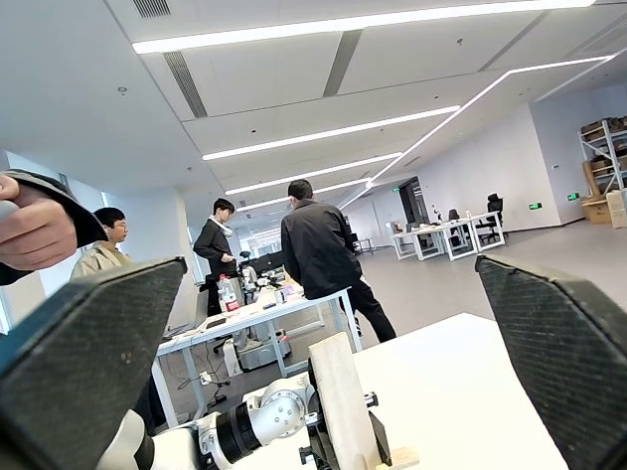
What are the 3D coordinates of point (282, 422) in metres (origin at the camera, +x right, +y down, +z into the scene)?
(-0.036, 0.223, 0.350)

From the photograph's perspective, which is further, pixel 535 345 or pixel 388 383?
pixel 388 383

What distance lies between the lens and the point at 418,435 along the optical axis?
0.47 meters

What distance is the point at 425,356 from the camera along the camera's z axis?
2.348ft

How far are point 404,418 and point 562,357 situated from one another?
0.56m

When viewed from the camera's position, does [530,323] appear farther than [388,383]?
No

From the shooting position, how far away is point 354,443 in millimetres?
238

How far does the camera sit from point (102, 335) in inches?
2.43

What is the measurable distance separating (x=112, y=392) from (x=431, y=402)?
1.977 ft

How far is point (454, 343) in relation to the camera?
73.8 cm

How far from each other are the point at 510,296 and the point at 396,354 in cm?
78.7

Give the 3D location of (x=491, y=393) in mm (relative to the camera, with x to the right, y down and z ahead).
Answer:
(309, 277, 503)

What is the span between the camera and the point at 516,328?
0.248 feet

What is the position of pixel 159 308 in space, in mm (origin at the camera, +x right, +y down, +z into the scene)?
(-41, 20, 82)

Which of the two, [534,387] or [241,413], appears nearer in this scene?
[534,387]

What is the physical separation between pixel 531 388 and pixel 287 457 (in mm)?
572

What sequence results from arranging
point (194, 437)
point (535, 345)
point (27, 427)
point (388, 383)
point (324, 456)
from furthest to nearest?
point (388, 383)
point (194, 437)
point (324, 456)
point (535, 345)
point (27, 427)

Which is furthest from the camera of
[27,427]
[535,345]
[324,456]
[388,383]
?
[388,383]

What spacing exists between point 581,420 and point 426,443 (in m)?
0.49

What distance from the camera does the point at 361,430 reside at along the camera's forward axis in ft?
0.80

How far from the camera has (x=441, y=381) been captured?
0.59 meters

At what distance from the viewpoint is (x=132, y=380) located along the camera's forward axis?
0.232 feet

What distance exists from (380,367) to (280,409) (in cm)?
46.1
